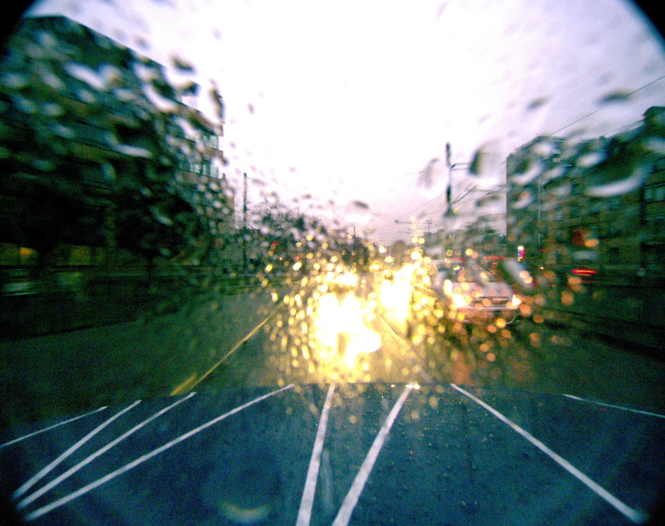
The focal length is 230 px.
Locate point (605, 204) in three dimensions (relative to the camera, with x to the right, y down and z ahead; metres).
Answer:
(36.47, -8.22, 31.35)

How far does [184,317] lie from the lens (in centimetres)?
720

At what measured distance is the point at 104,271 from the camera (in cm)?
2087

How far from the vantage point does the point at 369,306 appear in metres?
9.05

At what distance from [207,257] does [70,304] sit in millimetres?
19596

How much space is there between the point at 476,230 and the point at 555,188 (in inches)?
1683

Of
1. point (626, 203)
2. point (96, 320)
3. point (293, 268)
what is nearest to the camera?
point (96, 320)

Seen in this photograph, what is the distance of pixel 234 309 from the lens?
8699mm

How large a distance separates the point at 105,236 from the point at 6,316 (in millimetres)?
17872

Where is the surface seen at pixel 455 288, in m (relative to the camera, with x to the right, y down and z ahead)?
(3.06, 0.57, 5.88)

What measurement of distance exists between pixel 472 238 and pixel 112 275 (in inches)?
1124

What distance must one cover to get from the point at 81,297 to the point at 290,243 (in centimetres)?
1591

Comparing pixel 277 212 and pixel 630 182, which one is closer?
pixel 277 212

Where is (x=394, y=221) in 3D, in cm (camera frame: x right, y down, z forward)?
(818, -590, 3154)

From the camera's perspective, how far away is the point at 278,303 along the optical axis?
33.1ft

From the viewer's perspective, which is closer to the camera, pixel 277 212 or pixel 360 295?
pixel 360 295

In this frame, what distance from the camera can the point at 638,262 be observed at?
28.0 m

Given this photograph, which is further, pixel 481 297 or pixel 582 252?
pixel 582 252

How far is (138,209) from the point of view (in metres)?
15.5

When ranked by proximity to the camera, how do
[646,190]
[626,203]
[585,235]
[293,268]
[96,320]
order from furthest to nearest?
1. [293,268]
2. [585,235]
3. [626,203]
4. [646,190]
5. [96,320]

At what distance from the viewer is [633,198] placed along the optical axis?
2843 cm

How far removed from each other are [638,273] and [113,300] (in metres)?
43.7

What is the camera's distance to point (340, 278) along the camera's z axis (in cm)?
1387
